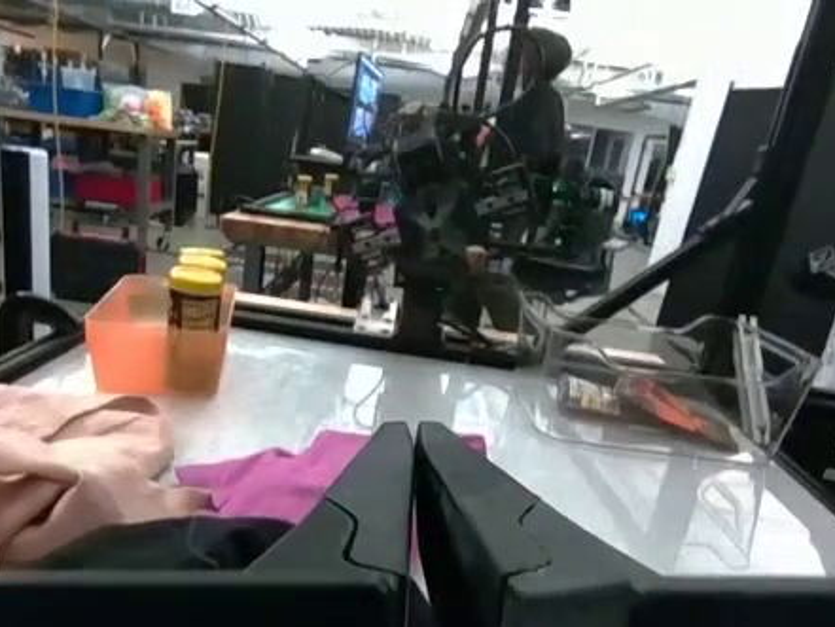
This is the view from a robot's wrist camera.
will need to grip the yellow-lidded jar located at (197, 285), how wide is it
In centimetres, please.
4.3 cm
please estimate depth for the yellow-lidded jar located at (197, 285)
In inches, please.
21.6 in
